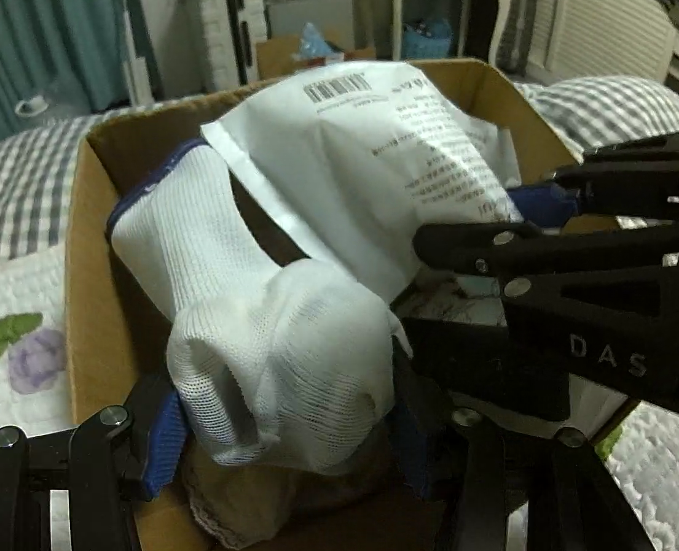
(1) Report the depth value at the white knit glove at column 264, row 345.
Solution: 8.9 centimeters.
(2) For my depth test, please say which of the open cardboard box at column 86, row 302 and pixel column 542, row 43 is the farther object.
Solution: Pixel column 542, row 43.
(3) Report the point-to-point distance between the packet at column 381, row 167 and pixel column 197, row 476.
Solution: Estimated: 13.5 centimeters.
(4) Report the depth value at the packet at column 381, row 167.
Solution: Estimated at 12.5 centimeters.
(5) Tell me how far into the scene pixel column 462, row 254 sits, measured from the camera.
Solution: Somewhere near 11.8 centimeters.
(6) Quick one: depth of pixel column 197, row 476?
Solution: Its depth is about 12.7 centimeters.
